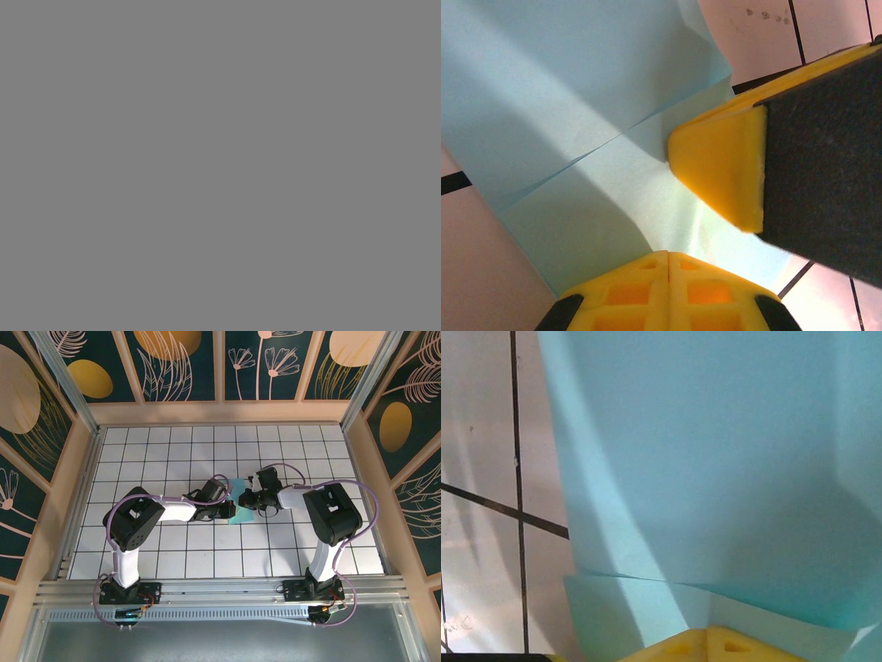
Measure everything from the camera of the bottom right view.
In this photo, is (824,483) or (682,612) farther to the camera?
(682,612)

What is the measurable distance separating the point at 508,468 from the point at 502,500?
0.015 m

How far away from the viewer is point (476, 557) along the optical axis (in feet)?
0.637

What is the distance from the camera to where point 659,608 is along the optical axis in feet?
0.349

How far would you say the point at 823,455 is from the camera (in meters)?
0.070

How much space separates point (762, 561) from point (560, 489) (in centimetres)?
7.8

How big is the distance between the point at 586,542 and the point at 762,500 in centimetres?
6.6

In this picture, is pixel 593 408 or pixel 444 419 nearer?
pixel 593 408

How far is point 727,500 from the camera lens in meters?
0.087

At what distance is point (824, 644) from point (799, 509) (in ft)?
0.088

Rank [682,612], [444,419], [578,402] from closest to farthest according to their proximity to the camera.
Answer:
[682,612] → [578,402] → [444,419]

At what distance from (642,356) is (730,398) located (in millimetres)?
29

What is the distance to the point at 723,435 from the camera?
0.280 feet

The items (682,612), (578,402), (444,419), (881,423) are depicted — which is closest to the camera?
(881,423)

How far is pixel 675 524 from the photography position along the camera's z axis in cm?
9.9

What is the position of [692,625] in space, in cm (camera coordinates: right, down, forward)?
(0.8, 3.3, 9.8)

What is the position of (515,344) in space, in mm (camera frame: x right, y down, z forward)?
(-52, -54, 145)

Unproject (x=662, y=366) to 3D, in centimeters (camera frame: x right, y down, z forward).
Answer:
(0.0, -3.1, 9.6)

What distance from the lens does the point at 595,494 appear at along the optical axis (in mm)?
121

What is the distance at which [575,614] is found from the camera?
0.137m

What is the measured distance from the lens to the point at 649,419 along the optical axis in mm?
101

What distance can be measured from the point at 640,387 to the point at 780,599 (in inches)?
2.43

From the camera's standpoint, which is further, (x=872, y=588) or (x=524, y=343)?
(x=524, y=343)
